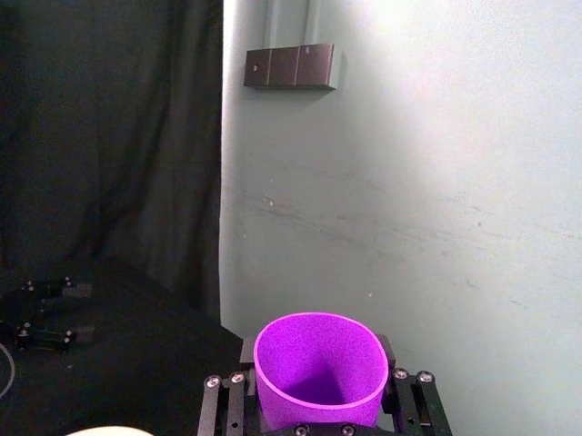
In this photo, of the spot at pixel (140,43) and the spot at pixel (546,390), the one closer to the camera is the spot at pixel (546,390).
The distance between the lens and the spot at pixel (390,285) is 29 in.
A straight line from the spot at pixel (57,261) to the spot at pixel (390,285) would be 30 in long.
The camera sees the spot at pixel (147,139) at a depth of 36 in.
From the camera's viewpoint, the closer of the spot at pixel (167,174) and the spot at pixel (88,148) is the spot at pixel (88,148).
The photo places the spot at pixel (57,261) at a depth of 33 in.
